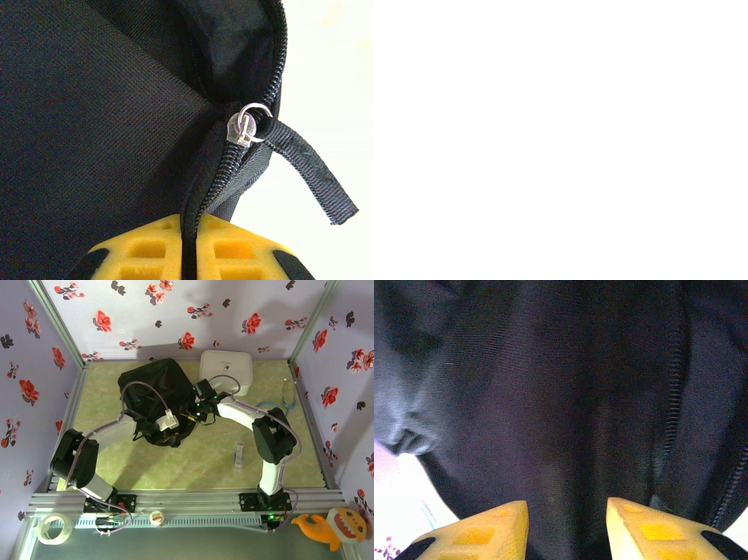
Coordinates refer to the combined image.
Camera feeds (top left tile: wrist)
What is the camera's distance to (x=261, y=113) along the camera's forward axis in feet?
0.25

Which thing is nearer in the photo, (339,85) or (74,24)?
(74,24)

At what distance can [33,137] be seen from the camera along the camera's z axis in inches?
4.04

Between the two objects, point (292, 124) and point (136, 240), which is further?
point (292, 124)

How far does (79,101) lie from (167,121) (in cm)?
4.0

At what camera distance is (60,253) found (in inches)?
4.06

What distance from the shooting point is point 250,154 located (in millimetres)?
85

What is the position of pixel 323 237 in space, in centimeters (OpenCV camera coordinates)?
(8.9, 6.3, 14.8)

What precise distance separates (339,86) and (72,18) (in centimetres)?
16.1

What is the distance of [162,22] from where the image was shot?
0.420ft

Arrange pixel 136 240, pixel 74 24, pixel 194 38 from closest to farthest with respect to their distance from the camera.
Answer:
pixel 136 240, pixel 74 24, pixel 194 38

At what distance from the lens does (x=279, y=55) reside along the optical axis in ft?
0.27

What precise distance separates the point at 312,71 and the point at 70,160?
153mm

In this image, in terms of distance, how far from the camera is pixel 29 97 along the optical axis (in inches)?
4.07

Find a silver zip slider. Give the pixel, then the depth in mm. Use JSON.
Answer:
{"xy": [244, 128], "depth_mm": 75}

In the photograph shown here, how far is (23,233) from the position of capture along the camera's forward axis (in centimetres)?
10.1

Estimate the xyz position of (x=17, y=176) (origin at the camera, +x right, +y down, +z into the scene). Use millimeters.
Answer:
(-75, 16, 101)

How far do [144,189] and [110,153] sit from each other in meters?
0.02
